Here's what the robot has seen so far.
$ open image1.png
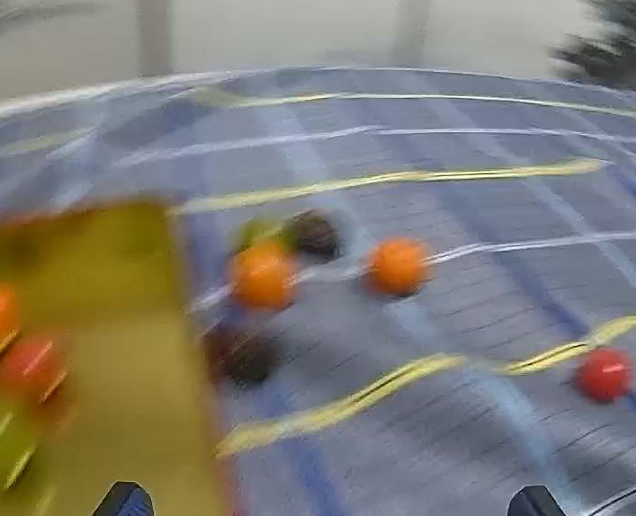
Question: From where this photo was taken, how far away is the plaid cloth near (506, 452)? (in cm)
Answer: ~23.9 centimeters

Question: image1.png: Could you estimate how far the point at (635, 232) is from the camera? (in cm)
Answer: ~44.2 centimeters

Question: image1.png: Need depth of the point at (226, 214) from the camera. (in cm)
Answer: ~41.1 centimeters

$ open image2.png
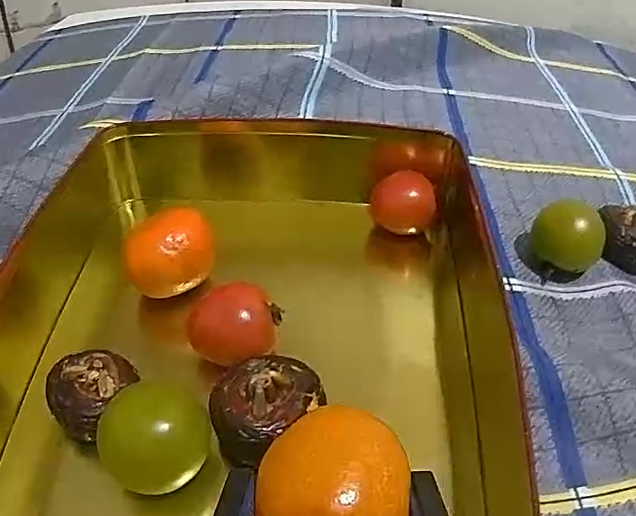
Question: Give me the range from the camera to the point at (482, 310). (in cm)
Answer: ~19.1 centimeters

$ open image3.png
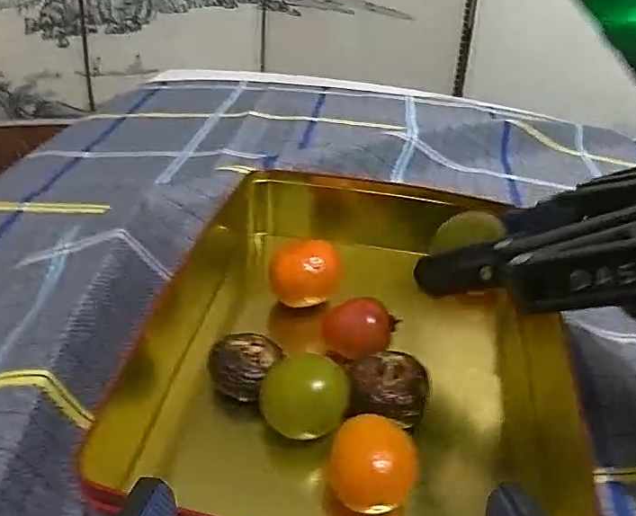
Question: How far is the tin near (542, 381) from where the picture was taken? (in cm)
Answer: ~23.8 centimeters

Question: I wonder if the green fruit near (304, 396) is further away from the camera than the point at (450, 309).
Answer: nope

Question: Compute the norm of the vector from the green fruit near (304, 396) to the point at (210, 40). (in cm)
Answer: ~120.7 centimeters

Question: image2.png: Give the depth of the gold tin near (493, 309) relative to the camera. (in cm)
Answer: ~17.8 centimeters

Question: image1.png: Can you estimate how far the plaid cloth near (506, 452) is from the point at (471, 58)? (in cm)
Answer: ~100.6 centimeters

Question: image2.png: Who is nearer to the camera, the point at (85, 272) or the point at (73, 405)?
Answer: the point at (73, 405)

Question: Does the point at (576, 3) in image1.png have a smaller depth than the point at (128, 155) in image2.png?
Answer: nope

